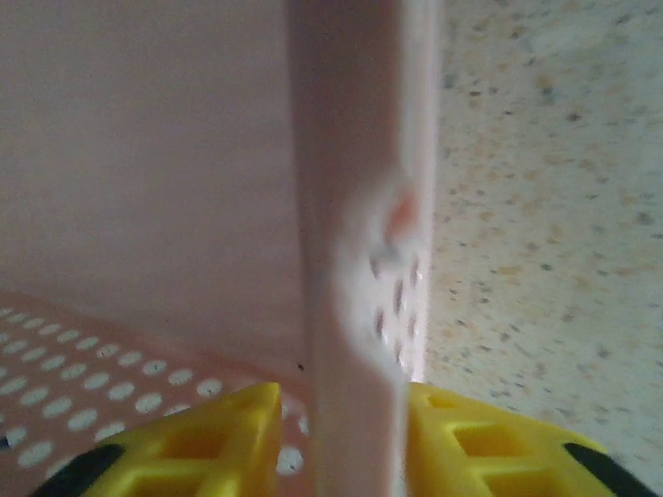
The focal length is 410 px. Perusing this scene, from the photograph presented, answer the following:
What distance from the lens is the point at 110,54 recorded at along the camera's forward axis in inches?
5.95

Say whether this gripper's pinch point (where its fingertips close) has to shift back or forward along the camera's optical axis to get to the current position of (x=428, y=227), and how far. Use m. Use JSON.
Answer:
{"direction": "forward", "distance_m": 0.023}

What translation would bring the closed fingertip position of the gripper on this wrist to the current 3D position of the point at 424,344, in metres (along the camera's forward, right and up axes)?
(0.036, 0.028, 0.006)

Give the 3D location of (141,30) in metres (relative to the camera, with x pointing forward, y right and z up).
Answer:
(0.141, -0.067, 0.078)

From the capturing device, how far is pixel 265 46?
0.122 metres

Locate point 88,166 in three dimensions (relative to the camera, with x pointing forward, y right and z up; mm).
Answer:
(178, -108, 38)

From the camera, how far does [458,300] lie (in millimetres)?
120

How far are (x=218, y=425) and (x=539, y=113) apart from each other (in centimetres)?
9.7

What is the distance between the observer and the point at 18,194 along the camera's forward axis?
8.36 inches

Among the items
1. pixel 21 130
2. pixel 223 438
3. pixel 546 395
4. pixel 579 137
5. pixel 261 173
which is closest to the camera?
pixel 223 438

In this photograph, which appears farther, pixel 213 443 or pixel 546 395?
pixel 546 395

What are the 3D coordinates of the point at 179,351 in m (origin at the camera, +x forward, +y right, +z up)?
(0.181, -0.069, -0.044)

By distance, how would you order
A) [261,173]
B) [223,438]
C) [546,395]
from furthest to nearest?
1. [261,173]
2. [546,395]
3. [223,438]

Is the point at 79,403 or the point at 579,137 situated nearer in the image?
the point at 579,137

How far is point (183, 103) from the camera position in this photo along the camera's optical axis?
14.3cm

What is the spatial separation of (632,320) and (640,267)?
14 mm

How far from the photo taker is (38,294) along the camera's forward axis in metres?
0.234

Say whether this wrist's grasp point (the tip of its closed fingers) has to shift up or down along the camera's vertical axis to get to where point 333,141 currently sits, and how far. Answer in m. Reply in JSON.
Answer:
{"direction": "up", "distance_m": 0.064}

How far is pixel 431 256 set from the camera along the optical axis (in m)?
0.119

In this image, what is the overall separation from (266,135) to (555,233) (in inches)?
3.54

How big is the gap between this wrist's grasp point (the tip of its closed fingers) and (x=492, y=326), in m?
0.053

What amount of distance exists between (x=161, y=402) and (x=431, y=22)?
0.498ft

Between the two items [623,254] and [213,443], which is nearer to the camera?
[213,443]

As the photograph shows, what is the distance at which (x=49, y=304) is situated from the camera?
0.749 ft

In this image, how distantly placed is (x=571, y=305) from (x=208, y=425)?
0.093 metres

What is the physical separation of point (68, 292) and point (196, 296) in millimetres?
98

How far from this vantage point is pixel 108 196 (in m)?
0.178
